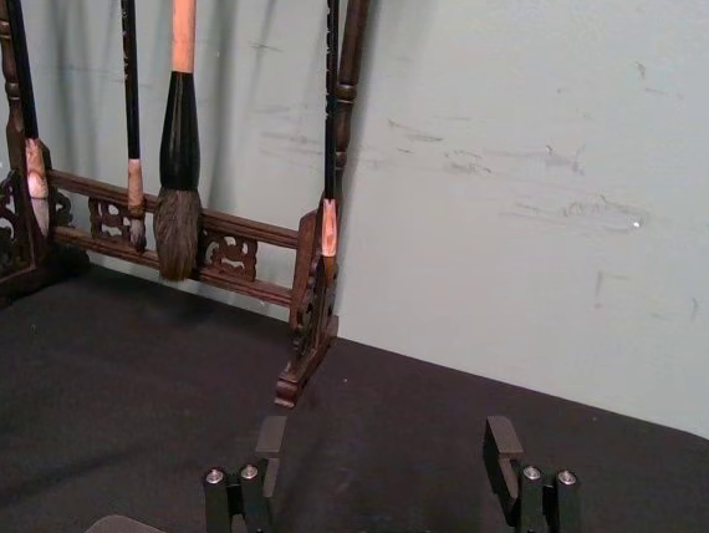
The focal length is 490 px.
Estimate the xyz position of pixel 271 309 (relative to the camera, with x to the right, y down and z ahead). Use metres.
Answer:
(-0.073, 0.038, 0.434)

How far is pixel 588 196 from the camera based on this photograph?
319 mm

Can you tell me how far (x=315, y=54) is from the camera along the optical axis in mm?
343

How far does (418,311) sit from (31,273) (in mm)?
321

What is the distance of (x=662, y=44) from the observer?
279 mm

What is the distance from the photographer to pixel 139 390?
0.328 m

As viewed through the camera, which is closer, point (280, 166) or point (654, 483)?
point (654, 483)

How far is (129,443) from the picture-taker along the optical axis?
0.941 ft

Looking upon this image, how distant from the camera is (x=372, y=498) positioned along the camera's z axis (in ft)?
0.893

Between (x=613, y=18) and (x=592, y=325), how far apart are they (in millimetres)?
199

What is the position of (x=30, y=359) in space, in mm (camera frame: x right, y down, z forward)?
(-227, 65, 343)

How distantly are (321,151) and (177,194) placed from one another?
0.108m

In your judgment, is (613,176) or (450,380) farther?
(450,380)

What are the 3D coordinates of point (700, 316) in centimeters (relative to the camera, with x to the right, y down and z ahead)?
(23.4, 3.4, 32.2)

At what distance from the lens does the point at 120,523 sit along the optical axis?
24.1 cm

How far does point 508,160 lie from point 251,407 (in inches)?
9.40

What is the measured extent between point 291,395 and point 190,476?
83 mm

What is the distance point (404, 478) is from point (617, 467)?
14.6 centimetres

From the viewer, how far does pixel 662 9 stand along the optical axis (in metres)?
0.274

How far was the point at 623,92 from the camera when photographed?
293 mm
